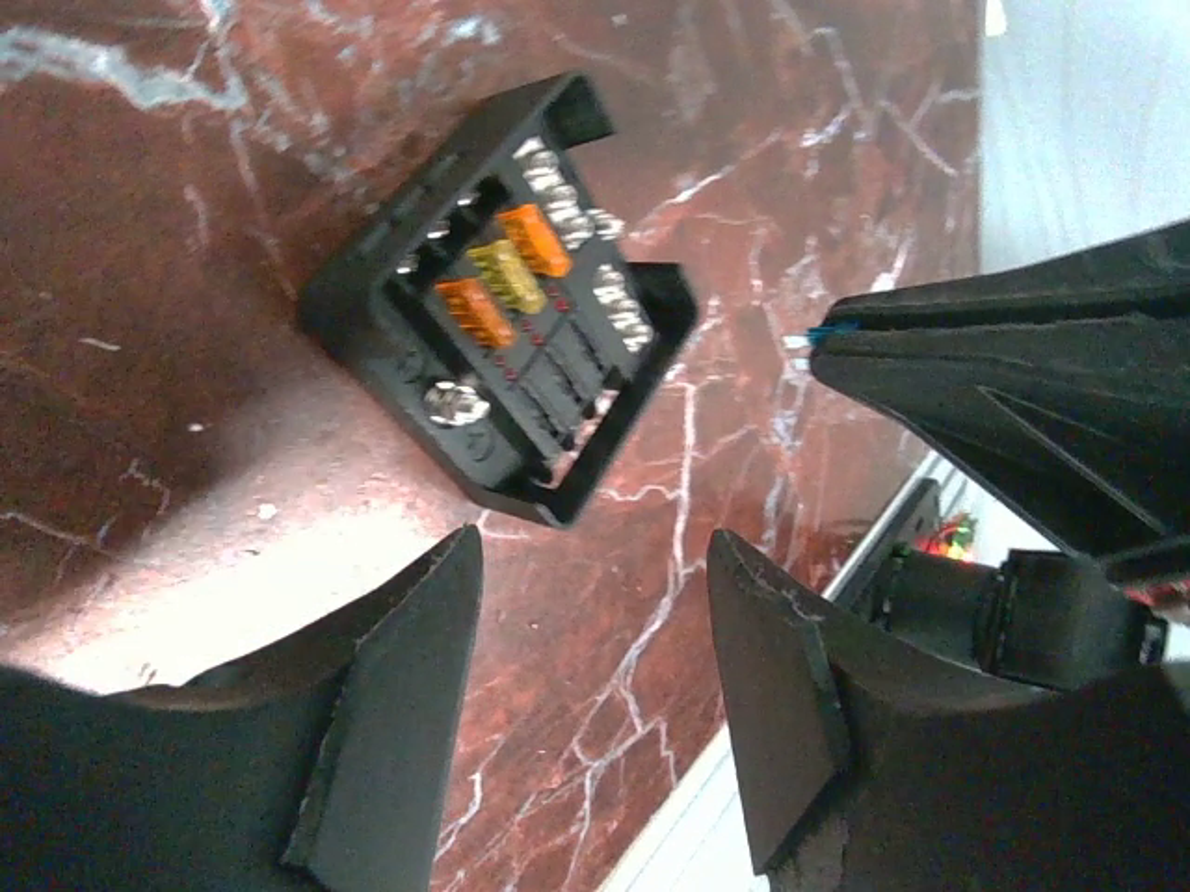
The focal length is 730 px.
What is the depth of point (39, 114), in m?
0.12
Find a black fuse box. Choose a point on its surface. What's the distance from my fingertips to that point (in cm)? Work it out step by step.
Where the fingertips would meet: pixel (567, 535), depth ≈ 15.0 cm
Black fuse box: pixel (486, 305), depth ≈ 16.3 cm
Forward = object depth - fingertip depth = 16.3 - 15.0 = 1.3 cm
Right of the fingertips ≈ -1.9 cm
Down from the fingertips ≈ -5.0 cm
Distance = sqrt(forward^2 + right^2 + down^2) = sqrt(1.3^2 + (-1.9)^2 + (-5.0)^2) = 5.5 cm
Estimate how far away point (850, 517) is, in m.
0.42
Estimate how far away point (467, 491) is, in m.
0.20
